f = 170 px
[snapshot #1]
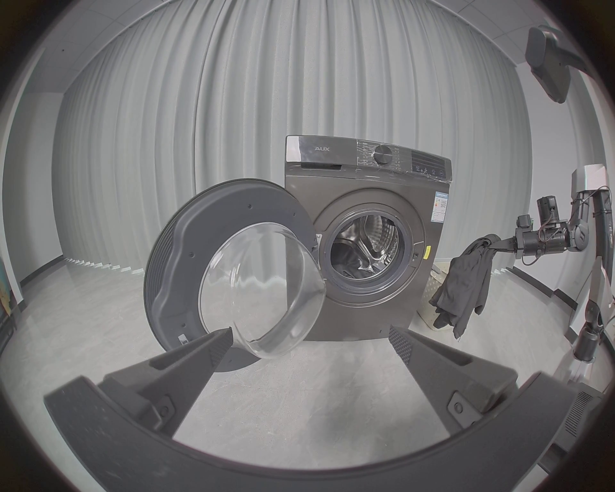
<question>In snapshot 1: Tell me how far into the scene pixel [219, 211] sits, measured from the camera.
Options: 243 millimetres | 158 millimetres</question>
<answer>243 millimetres</answer>
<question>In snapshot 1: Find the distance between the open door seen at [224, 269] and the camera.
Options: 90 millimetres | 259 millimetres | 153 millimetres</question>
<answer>259 millimetres</answer>
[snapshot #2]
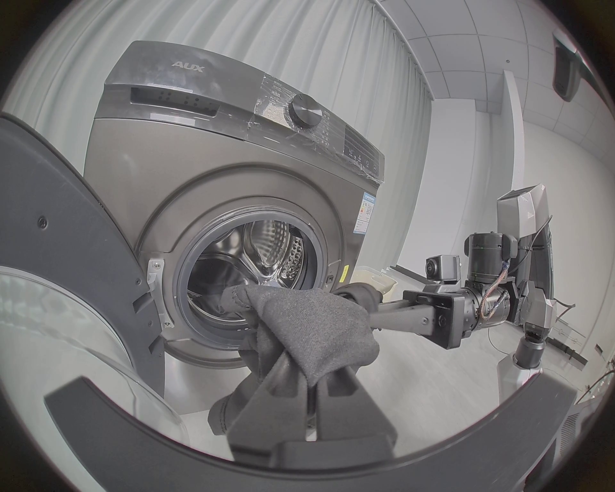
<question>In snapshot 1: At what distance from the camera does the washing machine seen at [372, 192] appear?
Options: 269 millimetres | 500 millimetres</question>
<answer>500 millimetres</answer>
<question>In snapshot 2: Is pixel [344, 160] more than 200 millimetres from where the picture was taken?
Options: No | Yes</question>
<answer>Yes</answer>
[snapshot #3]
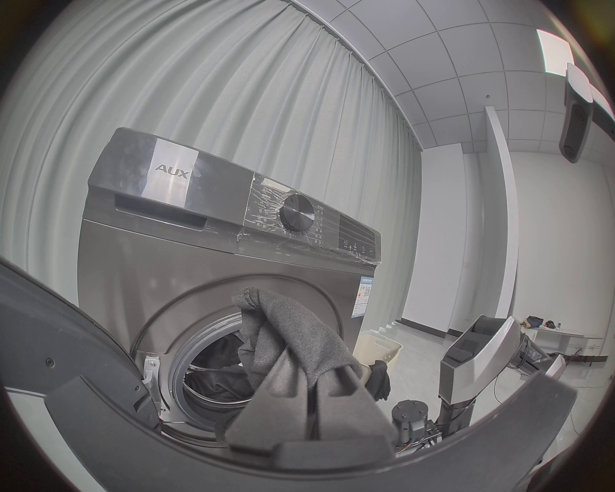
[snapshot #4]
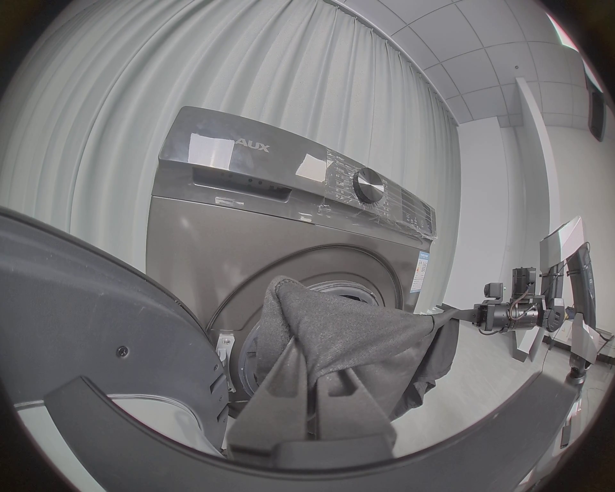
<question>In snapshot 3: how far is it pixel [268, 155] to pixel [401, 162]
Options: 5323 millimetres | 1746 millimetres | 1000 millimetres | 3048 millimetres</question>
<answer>1746 millimetres</answer>
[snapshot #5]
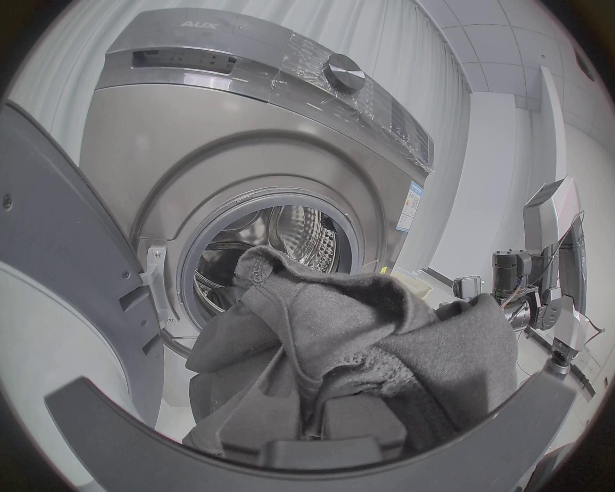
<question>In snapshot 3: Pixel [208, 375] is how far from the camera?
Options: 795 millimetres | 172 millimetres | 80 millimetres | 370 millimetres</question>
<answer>370 millimetres</answer>
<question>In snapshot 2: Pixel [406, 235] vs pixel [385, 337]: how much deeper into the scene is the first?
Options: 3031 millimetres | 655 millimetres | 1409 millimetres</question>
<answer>1409 millimetres</answer>
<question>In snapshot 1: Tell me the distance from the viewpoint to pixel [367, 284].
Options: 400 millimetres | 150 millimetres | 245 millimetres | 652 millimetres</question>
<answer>652 millimetres</answer>
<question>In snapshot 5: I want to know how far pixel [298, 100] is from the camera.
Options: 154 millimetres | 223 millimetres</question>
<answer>154 millimetres</answer>
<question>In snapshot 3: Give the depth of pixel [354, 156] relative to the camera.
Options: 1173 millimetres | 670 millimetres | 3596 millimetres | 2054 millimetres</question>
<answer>1173 millimetres</answer>
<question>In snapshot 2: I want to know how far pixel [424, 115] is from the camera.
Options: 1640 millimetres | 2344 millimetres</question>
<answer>1640 millimetres</answer>
